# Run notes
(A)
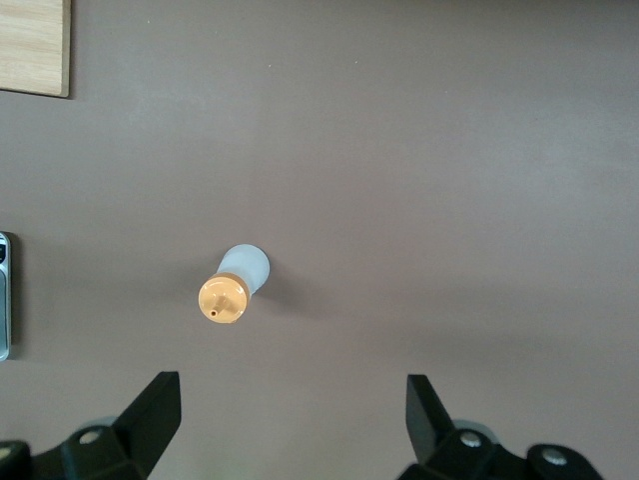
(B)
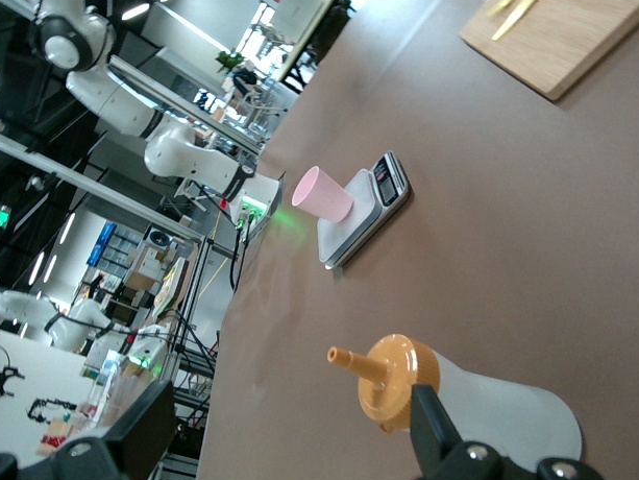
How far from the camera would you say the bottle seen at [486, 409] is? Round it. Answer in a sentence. The z-distance from the camera to the bottle seen at [486, 409] is 27 cm.
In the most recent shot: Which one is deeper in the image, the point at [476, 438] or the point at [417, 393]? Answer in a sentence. When the point at [417, 393] and the point at [476, 438] are compared by camera distance, the farther is the point at [476, 438].
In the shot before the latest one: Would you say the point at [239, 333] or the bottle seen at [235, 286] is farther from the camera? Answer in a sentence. Of the point at [239, 333] and the bottle seen at [235, 286], the one with the larger depth is the point at [239, 333].
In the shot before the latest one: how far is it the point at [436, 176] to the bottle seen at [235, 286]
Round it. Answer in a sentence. Measured in 3D, the distance from the point at [436, 176] to the bottle seen at [235, 286] is 32 cm.
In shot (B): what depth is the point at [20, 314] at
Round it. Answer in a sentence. The point at [20, 314] is at a depth of 156 cm.
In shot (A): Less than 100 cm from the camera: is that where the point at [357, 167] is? Yes.
